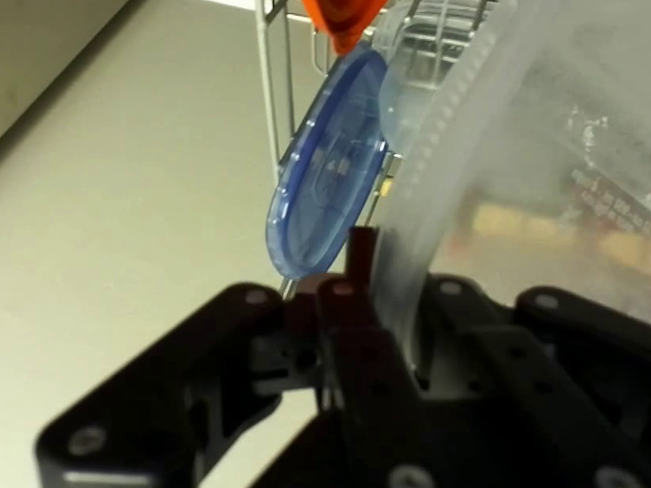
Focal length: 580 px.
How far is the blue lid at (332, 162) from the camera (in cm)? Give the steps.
Actual span ≈ 16.9 cm
Edges: (283, 274), (380, 56)
Apparent span = √((380 - 283)² + (274 - 56)²) = 239 px
Distance from the camera = focal length × actual span / apparent span = 580 × 16.9 / 239 = 41.0 cm
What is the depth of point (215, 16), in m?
1.04
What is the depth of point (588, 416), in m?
0.08
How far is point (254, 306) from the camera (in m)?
0.12
